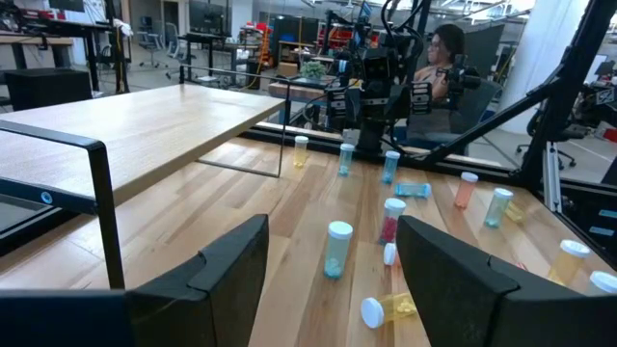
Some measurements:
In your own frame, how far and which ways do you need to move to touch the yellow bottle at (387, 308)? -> Approximately 67 millimeters to the right, 179 millimeters down and 155 millimeters forward.
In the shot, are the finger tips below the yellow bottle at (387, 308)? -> No.
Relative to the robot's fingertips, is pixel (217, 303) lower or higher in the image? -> Pixel (217, 303) is lower in the image.
